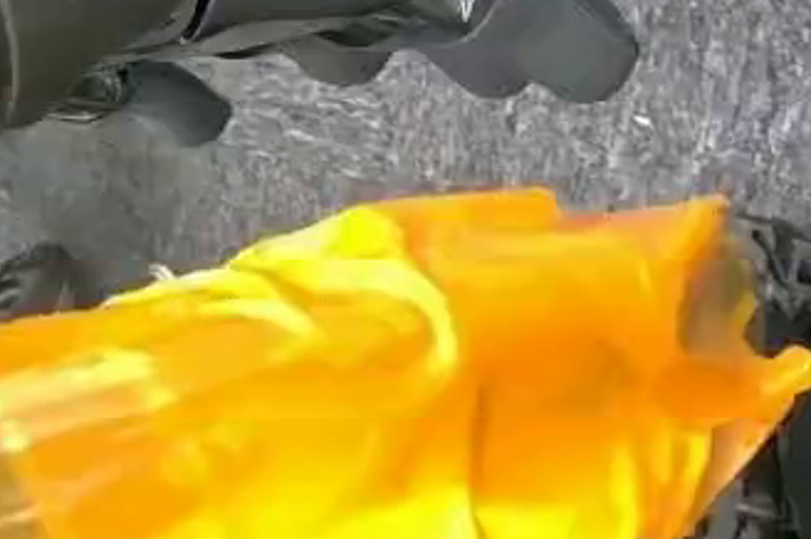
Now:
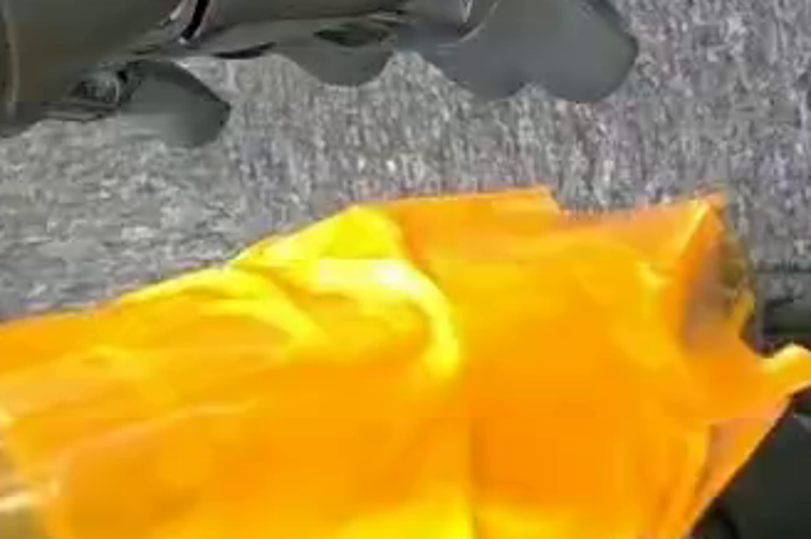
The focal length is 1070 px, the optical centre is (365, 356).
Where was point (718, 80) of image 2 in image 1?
out of view
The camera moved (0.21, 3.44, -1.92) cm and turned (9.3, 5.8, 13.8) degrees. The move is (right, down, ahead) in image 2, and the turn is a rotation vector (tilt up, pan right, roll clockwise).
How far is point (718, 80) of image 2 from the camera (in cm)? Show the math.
Same point in image 1: out of view, so can't triangulate
Estimated depth: about 61.2 cm
